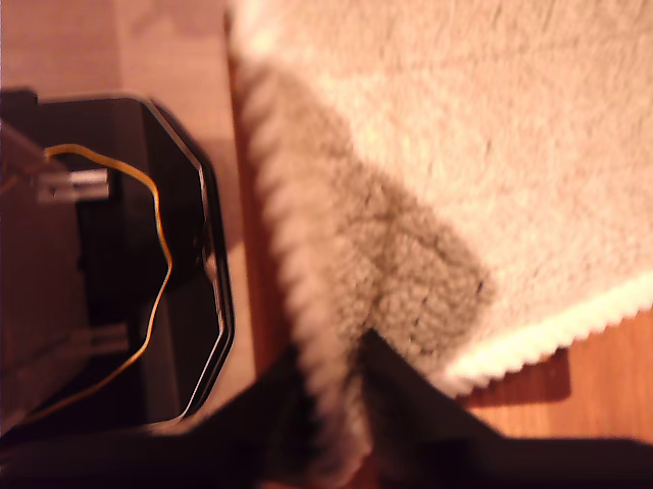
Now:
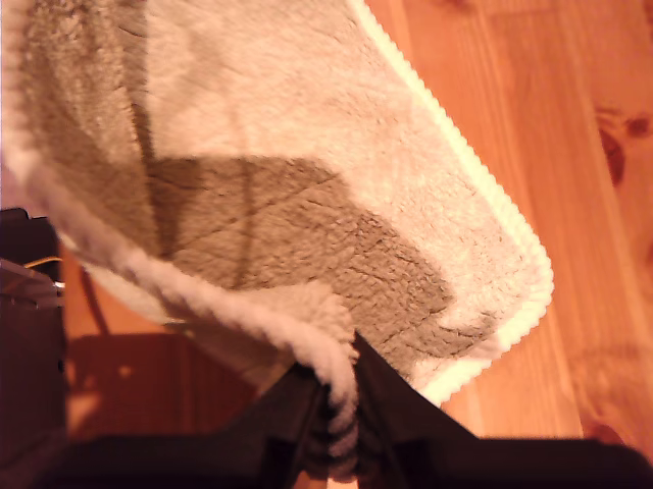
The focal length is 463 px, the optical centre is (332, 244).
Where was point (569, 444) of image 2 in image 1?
on the gripper
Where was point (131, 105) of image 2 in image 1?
out of view
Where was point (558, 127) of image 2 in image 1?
out of view
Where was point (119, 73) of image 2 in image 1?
out of view
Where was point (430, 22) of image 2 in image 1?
out of view
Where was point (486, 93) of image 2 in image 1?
out of view
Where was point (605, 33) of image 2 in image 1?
out of view
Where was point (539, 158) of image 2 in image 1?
out of view
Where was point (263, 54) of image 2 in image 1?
out of view
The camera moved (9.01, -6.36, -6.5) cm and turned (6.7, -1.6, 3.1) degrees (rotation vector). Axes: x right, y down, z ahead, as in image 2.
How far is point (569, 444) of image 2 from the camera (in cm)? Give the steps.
Match in image 1: it moves with the camera, so can't triangulate
Depth by eye ≈ 5.6 cm
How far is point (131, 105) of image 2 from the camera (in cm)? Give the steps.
Match in image 1: out of view, so can't triangulate
Depth by eye ≈ 21.8 cm
